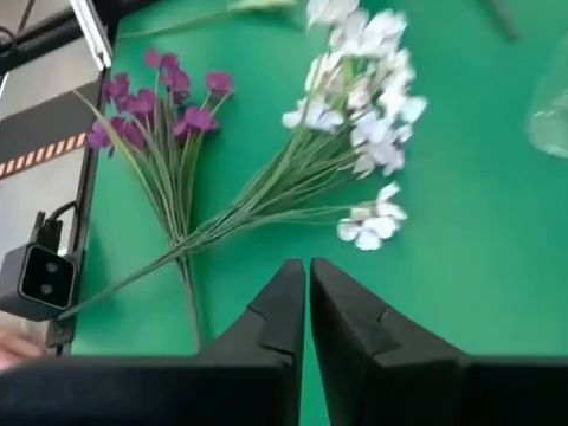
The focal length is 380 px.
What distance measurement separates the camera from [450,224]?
0.794ft

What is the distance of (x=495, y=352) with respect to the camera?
201 millimetres

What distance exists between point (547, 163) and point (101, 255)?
340 millimetres

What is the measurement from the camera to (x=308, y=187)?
278mm

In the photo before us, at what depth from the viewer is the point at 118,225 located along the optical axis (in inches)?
13.43

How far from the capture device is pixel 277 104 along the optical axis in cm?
34.8

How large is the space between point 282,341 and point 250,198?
217 millimetres

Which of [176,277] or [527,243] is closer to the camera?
[527,243]

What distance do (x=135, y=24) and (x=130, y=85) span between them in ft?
0.458

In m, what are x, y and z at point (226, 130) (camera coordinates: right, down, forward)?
(-0.053, -0.076, 0.352)

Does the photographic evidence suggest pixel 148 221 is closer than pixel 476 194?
No

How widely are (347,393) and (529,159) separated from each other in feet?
0.778

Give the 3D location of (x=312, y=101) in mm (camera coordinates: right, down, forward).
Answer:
(21, -81, 281)

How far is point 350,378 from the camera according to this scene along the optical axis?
0.068 metres

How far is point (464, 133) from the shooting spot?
0.271 m

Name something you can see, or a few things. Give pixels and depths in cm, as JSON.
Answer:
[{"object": "white blossoms", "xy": [360, 113], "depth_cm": 28.0}]

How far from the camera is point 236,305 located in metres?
0.261

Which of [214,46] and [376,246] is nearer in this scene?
[376,246]
